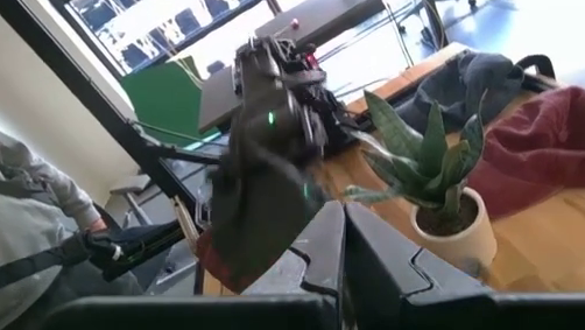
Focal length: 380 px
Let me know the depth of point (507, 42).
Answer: around 2517 mm
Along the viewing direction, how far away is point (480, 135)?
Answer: around 389 mm
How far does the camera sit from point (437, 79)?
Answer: around 753 mm
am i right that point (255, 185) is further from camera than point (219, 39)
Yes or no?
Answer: no
